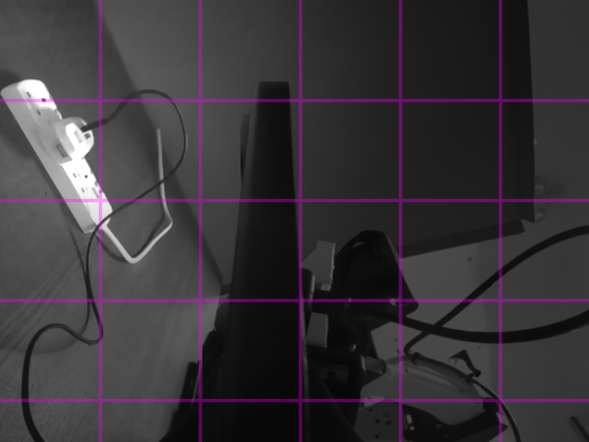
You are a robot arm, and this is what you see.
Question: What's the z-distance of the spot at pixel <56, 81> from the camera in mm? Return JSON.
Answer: {"answer_mm": 569}

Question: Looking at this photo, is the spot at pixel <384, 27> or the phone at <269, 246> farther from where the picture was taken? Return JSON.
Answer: {"answer": "spot at pixel <384, 27>"}

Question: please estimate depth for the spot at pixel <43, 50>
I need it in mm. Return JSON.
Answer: {"answer_mm": 560}

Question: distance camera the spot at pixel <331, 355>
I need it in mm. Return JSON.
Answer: {"answer_mm": 251}

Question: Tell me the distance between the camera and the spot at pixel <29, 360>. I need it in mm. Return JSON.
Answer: {"answer_mm": 393}

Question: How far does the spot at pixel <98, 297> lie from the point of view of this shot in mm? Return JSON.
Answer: {"answer_mm": 532}

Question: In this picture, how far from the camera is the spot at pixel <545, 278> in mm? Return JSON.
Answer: {"answer_mm": 3023}

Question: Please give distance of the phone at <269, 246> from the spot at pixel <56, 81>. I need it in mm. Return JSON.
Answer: {"answer_mm": 630}

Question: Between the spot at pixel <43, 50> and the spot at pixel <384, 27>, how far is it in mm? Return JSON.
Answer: {"answer_mm": 596}

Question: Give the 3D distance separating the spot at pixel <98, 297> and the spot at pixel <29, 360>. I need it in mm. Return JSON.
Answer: {"answer_mm": 144}

